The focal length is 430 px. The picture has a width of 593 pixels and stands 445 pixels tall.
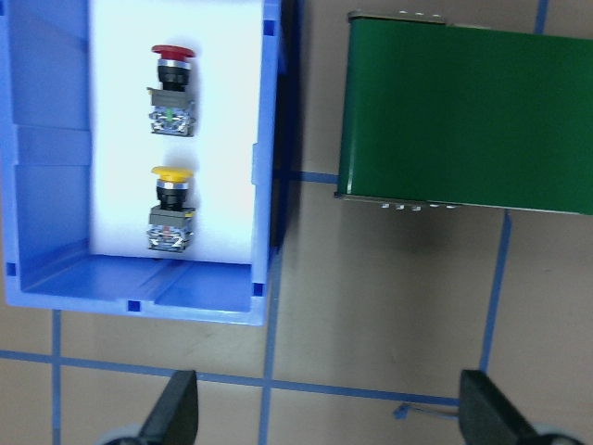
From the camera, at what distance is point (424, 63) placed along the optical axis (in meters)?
0.369

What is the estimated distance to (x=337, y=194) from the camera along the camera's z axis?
1.282 ft

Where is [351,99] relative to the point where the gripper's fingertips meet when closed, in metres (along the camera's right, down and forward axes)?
(0.033, -0.166, 0.214)

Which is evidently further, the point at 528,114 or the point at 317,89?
the point at 317,89

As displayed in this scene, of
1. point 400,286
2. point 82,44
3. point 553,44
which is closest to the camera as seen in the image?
point 553,44

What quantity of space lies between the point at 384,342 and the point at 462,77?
11.28 inches

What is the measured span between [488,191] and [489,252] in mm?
107

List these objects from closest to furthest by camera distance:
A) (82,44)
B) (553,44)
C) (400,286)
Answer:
(553,44) < (82,44) < (400,286)

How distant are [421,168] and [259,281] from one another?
6.93 inches

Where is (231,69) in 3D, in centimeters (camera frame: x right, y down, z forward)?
(-6.4, -14.6, 40.6)

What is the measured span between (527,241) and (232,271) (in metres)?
0.316

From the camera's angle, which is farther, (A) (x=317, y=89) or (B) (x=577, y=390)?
(B) (x=577, y=390)

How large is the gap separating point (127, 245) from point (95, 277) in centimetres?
6.2

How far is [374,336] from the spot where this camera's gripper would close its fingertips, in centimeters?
33.7

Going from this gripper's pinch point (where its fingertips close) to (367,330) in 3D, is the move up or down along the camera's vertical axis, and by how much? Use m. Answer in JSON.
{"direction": "down", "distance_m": 0.061}

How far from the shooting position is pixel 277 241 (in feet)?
1.519

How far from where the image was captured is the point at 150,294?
348 mm

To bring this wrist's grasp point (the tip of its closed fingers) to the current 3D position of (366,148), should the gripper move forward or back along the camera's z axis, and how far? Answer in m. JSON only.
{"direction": "forward", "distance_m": 0.219}

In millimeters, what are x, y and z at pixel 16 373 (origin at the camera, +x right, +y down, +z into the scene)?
(-325, 171, 492)

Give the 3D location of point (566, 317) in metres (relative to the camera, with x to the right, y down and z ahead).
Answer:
(0.298, 0.104, 0.477)

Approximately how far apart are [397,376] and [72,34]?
1.561 feet

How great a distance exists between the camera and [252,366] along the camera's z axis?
0.489m

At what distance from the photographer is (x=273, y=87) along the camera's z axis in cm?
30.2

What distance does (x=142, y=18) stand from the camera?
0.401m

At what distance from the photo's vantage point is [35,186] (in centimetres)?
34.3

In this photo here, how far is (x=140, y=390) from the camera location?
494mm

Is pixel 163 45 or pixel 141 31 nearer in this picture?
pixel 163 45
